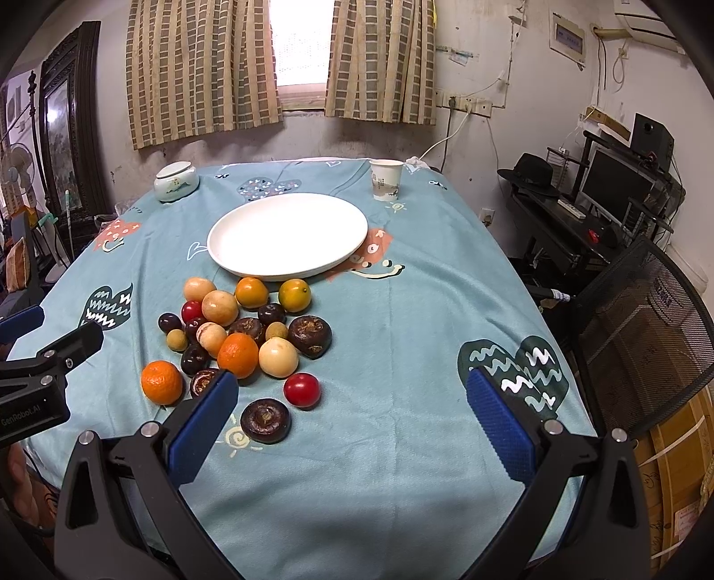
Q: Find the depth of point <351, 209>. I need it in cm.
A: Approximately 46.4 cm.
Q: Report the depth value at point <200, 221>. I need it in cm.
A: Approximately 49.8 cm.
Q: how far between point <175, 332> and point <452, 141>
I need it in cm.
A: Approximately 133.6 cm.
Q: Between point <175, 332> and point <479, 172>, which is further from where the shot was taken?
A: Point <479, 172>.
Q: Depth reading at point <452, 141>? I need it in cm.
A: Approximately 111.8 cm.
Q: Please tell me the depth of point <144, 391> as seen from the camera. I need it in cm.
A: Approximately 19.9 cm.
